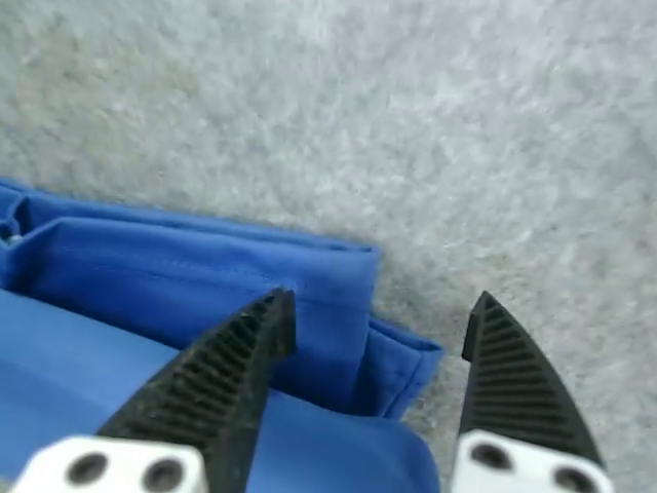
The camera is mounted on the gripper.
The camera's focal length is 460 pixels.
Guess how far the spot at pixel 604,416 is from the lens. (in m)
0.162 metres.
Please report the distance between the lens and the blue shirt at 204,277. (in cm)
14.3 centimetres.
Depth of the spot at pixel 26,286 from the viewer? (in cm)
13.9 centimetres.
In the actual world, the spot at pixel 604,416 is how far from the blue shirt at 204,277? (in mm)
144 millimetres.
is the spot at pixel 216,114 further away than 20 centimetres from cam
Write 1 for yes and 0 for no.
0
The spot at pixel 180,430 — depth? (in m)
0.082 metres.
